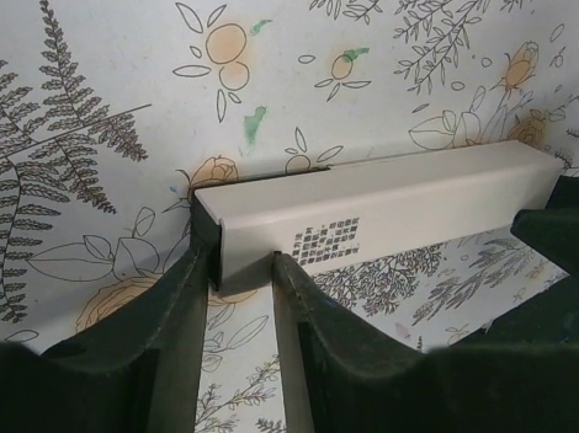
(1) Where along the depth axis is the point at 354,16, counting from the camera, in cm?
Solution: 15.5
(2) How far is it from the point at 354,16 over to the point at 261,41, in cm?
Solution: 3.4
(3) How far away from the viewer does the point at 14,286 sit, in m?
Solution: 0.137
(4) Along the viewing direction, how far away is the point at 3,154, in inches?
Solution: 4.7
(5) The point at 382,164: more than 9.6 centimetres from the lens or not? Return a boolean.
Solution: True
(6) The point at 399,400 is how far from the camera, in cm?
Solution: 4.2
